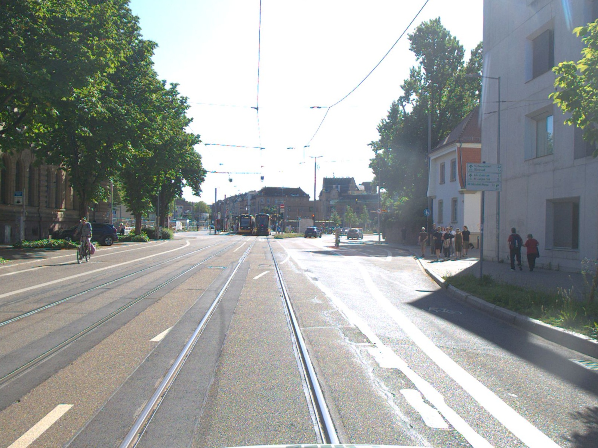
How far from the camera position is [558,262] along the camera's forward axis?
920 inches

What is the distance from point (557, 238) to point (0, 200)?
32238 millimetres

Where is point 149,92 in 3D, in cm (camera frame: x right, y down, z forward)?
(-893, -750, 3604)

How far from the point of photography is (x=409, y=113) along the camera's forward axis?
66291mm

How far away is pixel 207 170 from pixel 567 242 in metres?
47.3

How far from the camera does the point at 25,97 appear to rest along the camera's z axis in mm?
21000

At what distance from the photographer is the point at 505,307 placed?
11.9m

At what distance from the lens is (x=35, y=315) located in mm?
10253

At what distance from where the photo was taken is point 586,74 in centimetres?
912

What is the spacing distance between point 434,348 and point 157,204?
5935 centimetres

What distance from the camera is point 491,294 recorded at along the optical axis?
1345 centimetres

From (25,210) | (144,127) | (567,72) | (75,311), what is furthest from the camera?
(25,210)

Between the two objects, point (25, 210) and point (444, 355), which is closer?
point (444, 355)

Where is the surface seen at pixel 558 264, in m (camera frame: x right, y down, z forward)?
(10.05, 1.49, 23.32)

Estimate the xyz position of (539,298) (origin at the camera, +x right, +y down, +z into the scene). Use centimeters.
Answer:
(496, 147, 1243)

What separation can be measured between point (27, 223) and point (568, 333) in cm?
3995

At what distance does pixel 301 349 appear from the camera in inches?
301

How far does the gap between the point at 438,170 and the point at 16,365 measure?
164 feet

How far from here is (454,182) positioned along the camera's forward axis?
4889 cm

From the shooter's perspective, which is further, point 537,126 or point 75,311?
point 537,126

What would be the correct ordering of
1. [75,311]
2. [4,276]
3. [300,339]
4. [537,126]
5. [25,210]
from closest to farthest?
[300,339] → [75,311] → [4,276] → [537,126] → [25,210]

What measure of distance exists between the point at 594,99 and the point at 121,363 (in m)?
8.32
